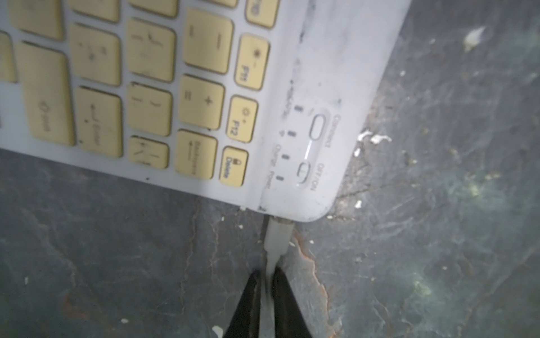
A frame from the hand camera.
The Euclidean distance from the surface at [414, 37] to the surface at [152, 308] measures 6.4 in.
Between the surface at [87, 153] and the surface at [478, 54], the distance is 5.5 in.
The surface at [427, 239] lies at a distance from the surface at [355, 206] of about 1.5 in.
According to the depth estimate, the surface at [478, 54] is 2.4 in from the camera.
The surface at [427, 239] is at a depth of 3.4 in.
